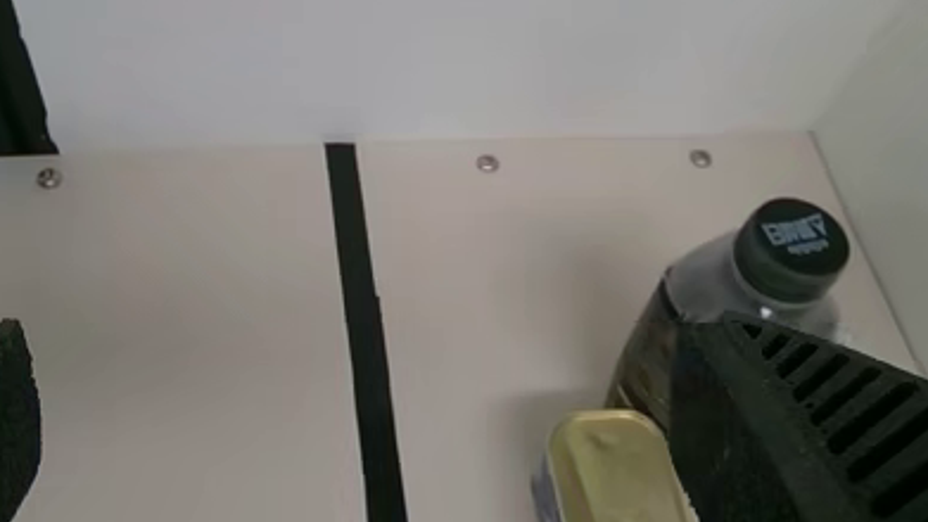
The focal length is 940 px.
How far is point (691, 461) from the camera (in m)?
0.110
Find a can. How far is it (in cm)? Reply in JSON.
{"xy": [613, 511], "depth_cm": 40.9}
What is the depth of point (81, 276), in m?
0.498
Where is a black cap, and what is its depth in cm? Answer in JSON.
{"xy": [791, 247], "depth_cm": 35.0}
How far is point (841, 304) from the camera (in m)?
0.548
